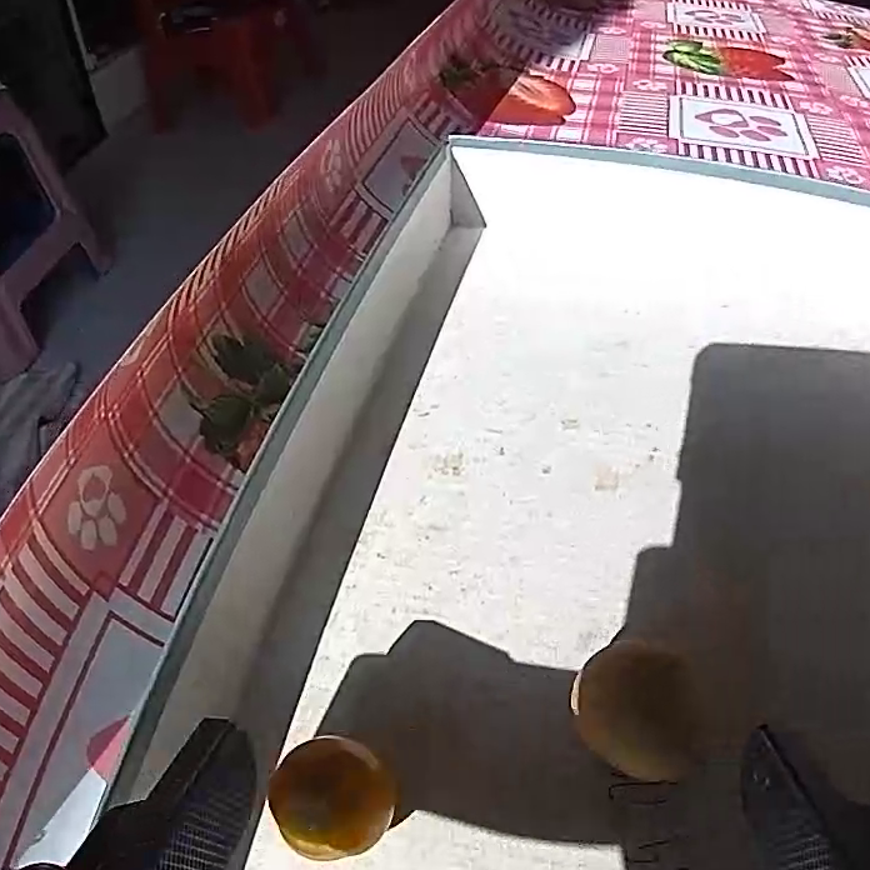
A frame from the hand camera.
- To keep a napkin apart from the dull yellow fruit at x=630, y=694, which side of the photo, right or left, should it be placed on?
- Left
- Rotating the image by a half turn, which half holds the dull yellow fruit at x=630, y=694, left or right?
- Left
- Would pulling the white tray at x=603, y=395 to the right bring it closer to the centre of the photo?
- No
